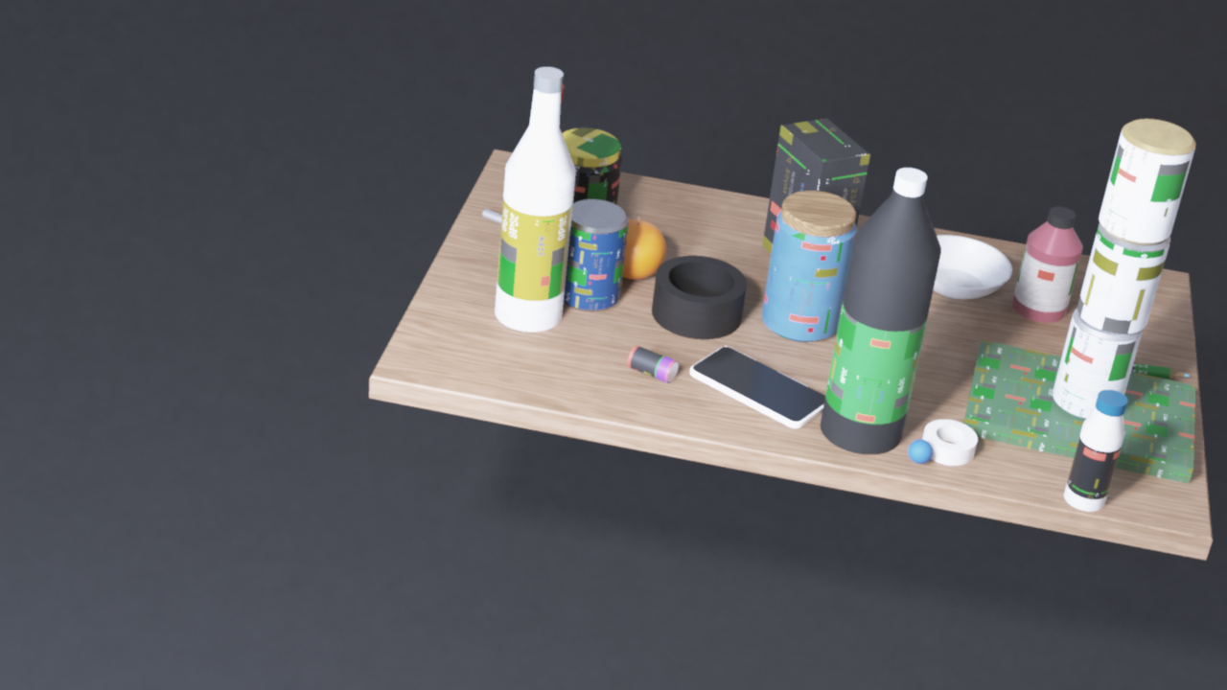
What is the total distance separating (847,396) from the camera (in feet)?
6.918

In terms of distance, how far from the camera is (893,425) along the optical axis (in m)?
2.126

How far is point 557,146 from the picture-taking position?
7.125 feet

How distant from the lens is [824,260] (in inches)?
88.36

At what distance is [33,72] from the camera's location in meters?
4.052

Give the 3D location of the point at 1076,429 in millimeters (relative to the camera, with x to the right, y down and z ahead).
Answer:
(497, 91, 2178)

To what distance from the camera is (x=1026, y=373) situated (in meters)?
2.263

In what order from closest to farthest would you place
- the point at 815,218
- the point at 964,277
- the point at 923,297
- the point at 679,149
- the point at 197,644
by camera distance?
the point at 923,297
the point at 815,218
the point at 964,277
the point at 197,644
the point at 679,149

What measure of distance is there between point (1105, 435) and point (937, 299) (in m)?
0.417

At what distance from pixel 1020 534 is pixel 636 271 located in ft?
3.328

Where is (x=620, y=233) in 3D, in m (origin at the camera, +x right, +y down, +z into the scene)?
(0.008, -0.125, 2.274)

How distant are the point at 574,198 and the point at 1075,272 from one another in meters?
0.600

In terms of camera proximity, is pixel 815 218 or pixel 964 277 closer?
pixel 815 218

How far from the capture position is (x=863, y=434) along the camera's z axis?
2124 mm

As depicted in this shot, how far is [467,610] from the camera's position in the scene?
2824 mm

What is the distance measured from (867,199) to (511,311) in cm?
179.6
